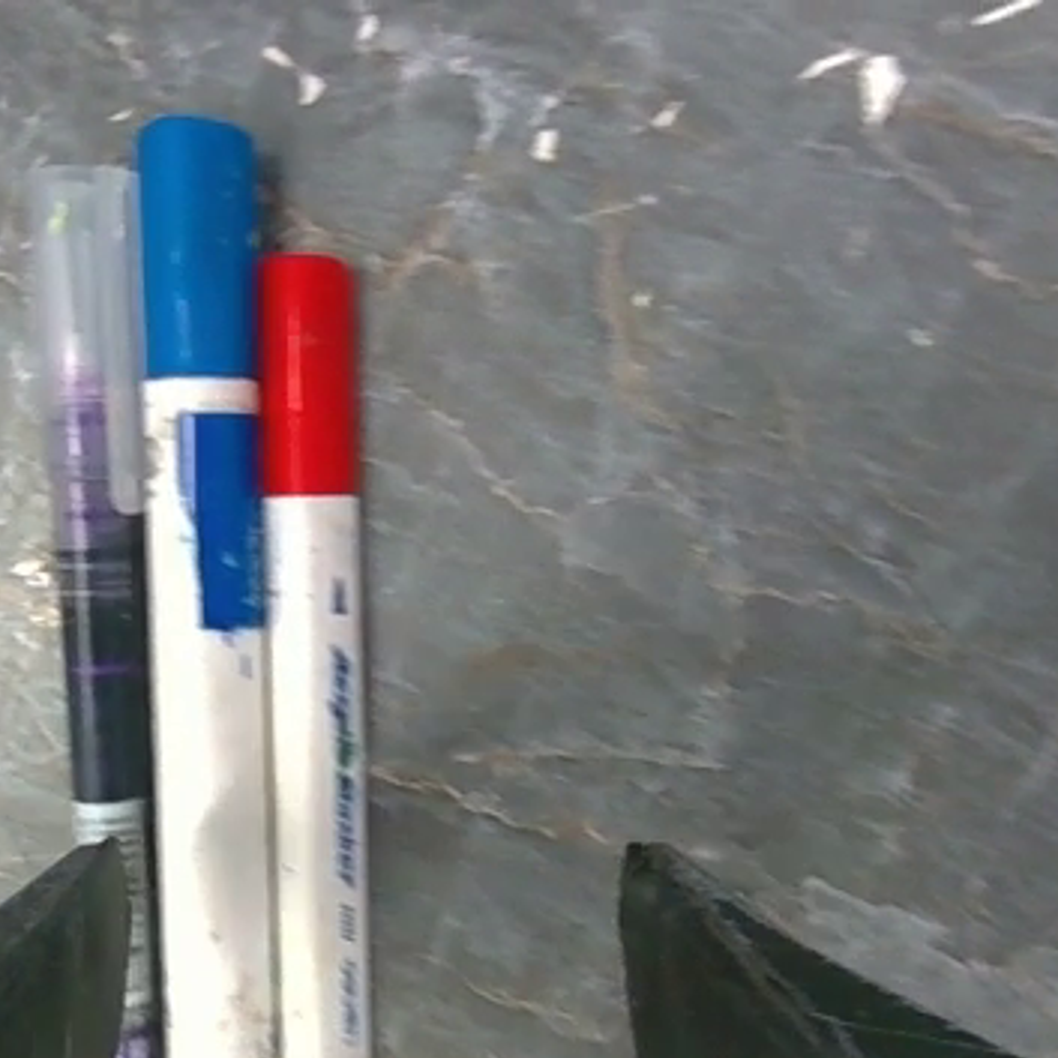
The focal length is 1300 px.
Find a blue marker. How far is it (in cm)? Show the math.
Location: (196, 151)
Opposite edges: (151, 659), (265, 656)
Apparent span = sqrt((265 - 151)**2 + (659 - 656)**2) = 114 px
Real span ~ 1.5 cm
Distance from the camera = focal length * real span / apparent span = 1300 * 1.5 / 114 = 17.1 cm
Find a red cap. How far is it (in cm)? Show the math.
Location: (304, 283)
Opposite edges: (308, 256), (308, 496)
Apparent span = 496 - 256 = 240 px
Real span ~ 3.0 cm
Distance from the camera = focal length * real span / apparent span = 1300 * 3.0 / 240 = 16.2 cm
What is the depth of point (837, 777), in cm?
17.7
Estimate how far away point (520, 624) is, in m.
0.178
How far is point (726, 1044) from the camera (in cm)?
10.1
